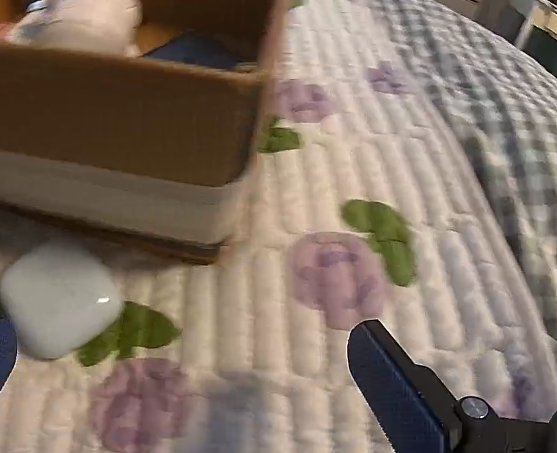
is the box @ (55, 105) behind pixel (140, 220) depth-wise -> No.
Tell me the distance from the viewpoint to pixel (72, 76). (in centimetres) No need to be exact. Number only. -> 8
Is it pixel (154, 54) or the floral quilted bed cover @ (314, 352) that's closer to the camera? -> floral quilted bed cover @ (314, 352)
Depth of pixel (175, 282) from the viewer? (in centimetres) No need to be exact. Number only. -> 17
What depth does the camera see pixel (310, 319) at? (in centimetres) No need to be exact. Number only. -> 16
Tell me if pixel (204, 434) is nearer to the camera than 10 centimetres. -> No.
